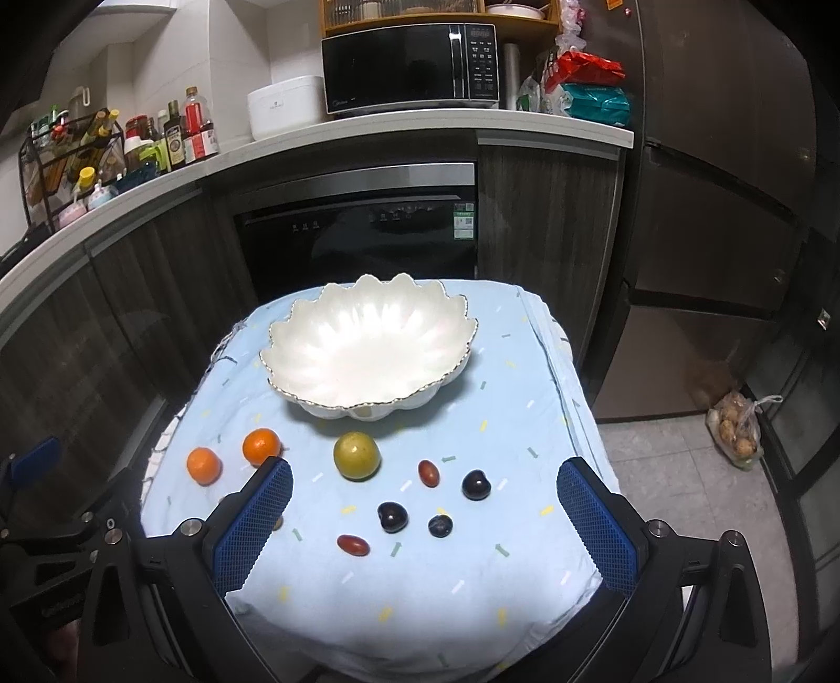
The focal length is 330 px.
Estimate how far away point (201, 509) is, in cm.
27.6
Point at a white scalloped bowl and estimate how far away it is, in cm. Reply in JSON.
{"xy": [366, 352], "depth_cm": 46.4}
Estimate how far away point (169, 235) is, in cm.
47.6
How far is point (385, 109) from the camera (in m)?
0.615
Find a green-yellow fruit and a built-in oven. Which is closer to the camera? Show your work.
Green-yellow fruit: pixel (357, 456), depth ≈ 30.0 cm
Built-in oven: pixel (383, 221), depth ≈ 64.9 cm
Comparison: 30.0 < 64.9
Closer: green-yellow fruit
